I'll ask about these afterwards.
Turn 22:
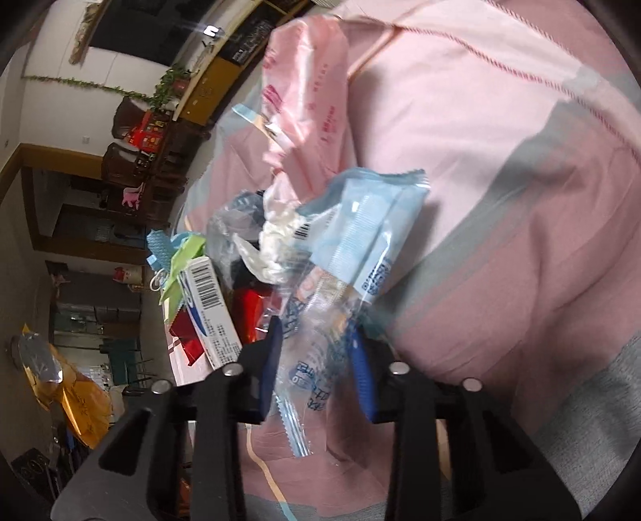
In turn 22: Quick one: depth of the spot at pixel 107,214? It's roughly 3.47 m from the lens.
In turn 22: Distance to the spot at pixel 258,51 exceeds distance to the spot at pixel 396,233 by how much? The spot at pixel 258,51 sits 1.34 m further back.
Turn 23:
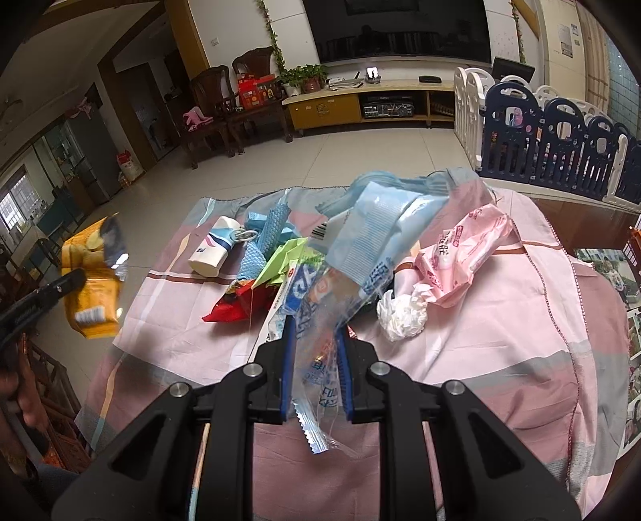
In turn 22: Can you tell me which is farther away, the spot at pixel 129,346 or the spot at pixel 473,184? Looks like the spot at pixel 129,346.
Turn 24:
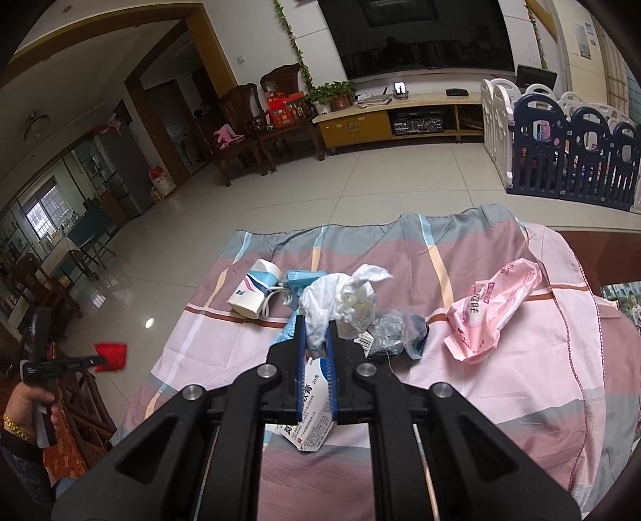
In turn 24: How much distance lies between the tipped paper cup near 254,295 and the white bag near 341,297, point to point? I'd say 0.23 m.
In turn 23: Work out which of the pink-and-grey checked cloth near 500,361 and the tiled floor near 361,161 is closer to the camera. That would be the pink-and-grey checked cloth.
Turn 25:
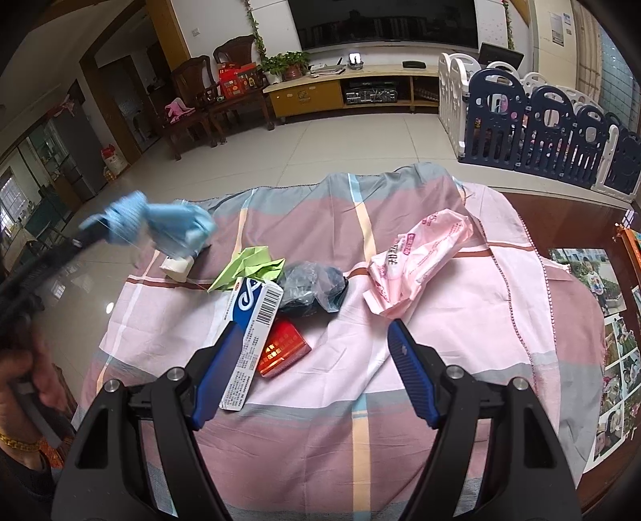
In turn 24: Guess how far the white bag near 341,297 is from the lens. 0.14 m from the camera.
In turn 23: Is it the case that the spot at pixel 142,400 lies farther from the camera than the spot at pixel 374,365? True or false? true
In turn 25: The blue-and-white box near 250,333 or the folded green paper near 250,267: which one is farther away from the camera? The folded green paper is the more distant one.
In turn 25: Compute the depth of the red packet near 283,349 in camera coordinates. Around 0.23 m.
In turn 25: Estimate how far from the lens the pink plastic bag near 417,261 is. I'd say 0.22 m.
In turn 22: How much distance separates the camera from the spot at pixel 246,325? I'd say 0.20 m.
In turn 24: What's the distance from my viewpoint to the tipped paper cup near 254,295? It's about 0.34 m away.
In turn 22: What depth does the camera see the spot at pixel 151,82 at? The depth is 1.45 m.
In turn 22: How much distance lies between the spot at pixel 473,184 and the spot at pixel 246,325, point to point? ~0.19 m
